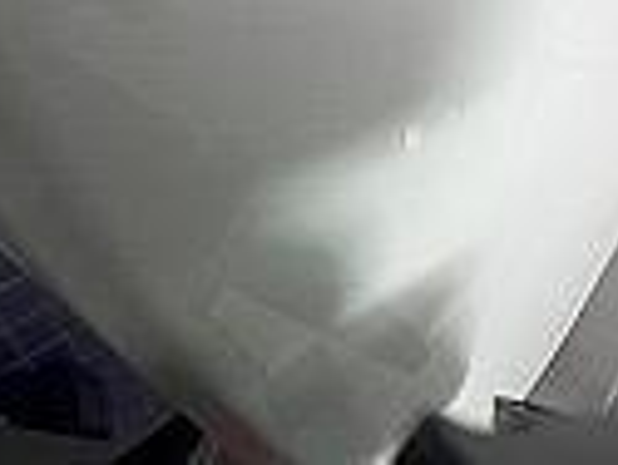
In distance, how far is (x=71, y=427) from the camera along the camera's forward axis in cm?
43.2

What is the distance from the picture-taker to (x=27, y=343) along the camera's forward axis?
49.8 centimetres

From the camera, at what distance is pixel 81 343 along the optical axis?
55.3cm

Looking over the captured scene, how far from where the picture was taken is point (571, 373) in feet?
1.630

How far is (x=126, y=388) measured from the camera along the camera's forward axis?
62.5 centimetres

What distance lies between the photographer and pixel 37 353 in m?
0.511

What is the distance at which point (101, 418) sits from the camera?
46.3 centimetres

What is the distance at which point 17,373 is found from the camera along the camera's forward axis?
0.499 metres

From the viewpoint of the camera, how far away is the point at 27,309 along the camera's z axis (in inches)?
19.21
